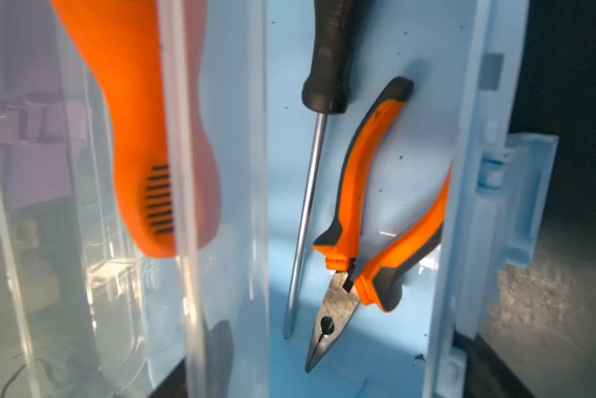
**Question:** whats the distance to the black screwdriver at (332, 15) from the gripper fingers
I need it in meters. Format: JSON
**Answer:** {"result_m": 0.123}

